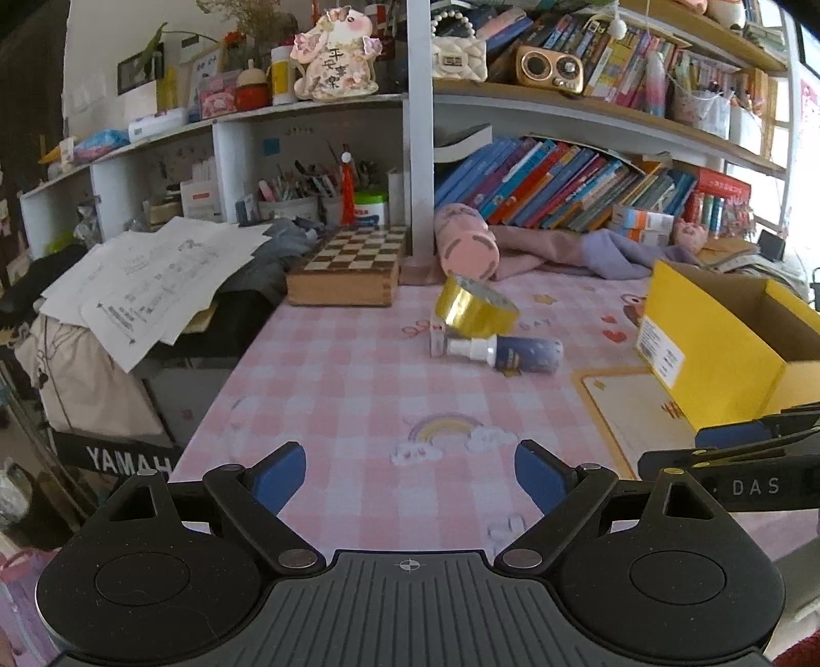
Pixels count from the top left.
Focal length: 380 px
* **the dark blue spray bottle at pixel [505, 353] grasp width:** 3cm.
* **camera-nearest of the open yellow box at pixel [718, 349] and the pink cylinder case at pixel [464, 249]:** The open yellow box.
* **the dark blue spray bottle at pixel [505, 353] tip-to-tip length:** 12cm.
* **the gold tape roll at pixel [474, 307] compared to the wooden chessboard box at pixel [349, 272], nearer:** The gold tape roll.
